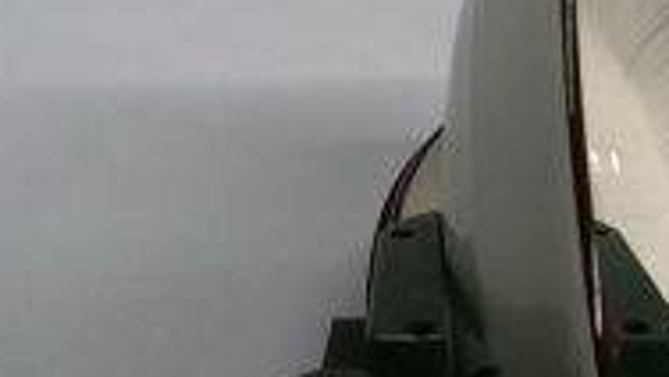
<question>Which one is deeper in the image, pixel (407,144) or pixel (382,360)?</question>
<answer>pixel (407,144)</answer>
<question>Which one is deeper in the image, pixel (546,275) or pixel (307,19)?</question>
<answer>pixel (307,19)</answer>
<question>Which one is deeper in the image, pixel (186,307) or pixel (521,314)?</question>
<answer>pixel (186,307)</answer>
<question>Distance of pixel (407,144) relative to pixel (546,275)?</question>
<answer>roughly 17.6 cm</answer>
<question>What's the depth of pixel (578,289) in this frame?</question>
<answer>roughly 7.1 cm</answer>
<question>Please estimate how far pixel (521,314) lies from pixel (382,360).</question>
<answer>roughly 1.5 cm</answer>
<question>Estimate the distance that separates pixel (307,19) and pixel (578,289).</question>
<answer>roughly 20.5 cm</answer>
